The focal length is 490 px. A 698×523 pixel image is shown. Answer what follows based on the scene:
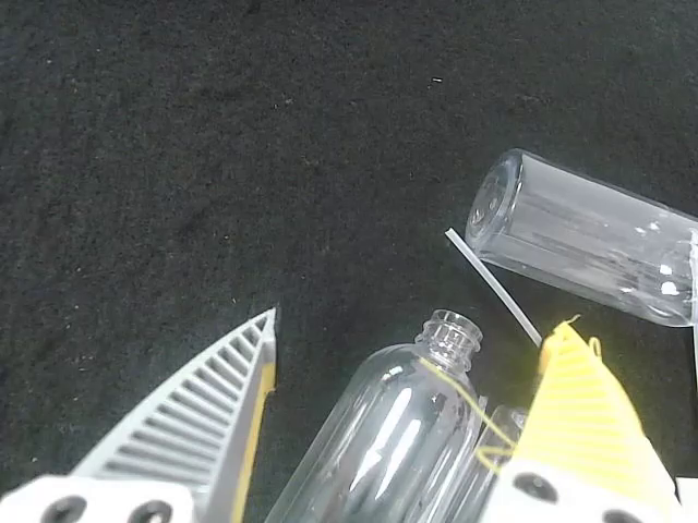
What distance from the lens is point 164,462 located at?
0.273 ft

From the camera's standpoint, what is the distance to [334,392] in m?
0.173

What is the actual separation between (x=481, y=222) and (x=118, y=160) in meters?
0.139

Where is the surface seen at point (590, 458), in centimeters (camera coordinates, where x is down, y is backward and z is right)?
(3.7, -9.1, 4.6)

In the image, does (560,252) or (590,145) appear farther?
(590,145)

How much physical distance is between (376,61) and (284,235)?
0.094m

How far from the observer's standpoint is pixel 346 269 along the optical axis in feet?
0.619

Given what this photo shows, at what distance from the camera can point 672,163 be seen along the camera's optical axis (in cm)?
23.0

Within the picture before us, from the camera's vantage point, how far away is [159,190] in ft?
0.617

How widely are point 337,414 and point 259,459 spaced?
3.2 cm

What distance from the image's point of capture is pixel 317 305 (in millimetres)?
182

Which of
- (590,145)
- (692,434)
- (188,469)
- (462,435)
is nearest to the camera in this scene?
(188,469)

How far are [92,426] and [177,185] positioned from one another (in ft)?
0.291

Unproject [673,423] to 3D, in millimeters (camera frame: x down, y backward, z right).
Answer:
(64, -188, 127)

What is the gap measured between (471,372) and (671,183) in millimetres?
134

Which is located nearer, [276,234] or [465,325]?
[465,325]

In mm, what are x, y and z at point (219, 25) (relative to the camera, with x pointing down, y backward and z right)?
(-100, -217, -51)

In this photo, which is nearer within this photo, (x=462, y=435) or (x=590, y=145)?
(x=462, y=435)

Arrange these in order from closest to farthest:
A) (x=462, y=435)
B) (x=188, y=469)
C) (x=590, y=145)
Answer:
(x=188, y=469) → (x=462, y=435) → (x=590, y=145)

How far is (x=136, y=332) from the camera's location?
17.0 centimetres

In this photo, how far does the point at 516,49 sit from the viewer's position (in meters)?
0.238

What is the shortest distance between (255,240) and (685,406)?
0.177 metres

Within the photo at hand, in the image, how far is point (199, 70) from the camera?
207 mm
